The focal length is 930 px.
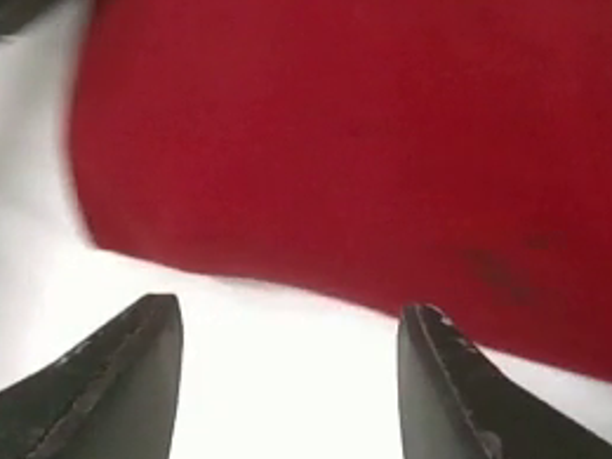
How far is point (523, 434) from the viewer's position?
9.1cm

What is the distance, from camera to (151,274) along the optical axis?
1.179ft

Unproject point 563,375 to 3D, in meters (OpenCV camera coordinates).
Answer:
(0.066, 0.037, 0.235)

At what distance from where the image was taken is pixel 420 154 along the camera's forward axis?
9.74 inches

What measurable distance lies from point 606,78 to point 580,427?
0.138 meters

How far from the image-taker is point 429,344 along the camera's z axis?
4.92 inches

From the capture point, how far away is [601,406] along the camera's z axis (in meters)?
0.228

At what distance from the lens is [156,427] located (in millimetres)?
146

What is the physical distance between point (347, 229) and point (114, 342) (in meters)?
0.146

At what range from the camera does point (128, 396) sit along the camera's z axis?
0.401ft

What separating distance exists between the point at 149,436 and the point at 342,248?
0.133 metres

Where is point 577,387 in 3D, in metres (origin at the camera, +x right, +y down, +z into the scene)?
(0.069, 0.040, 0.232)

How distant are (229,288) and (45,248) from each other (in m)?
0.126

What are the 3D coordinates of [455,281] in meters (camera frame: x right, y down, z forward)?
(0.040, 0.014, 0.244)

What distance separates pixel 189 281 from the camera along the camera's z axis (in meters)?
0.344

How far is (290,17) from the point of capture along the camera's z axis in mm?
280

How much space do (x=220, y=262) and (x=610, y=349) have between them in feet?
0.438
